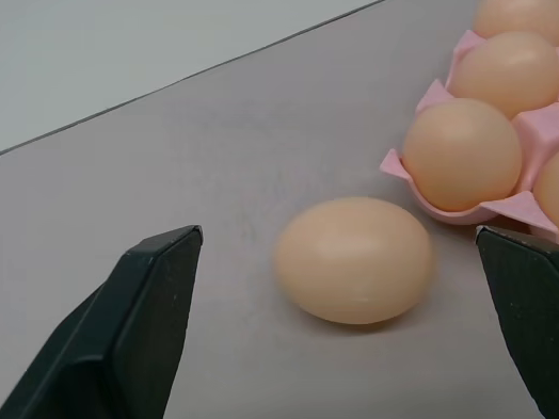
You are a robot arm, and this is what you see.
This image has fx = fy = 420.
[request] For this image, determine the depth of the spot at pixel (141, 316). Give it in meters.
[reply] around 0.066 m
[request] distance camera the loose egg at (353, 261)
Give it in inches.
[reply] around 4.4 in
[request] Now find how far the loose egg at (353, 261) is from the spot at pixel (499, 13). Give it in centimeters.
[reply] around 13.7 cm
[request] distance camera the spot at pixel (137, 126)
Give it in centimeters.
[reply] around 20.6 cm
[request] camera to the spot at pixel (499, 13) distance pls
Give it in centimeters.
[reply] around 17.4 cm
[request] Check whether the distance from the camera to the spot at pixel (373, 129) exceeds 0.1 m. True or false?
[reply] true
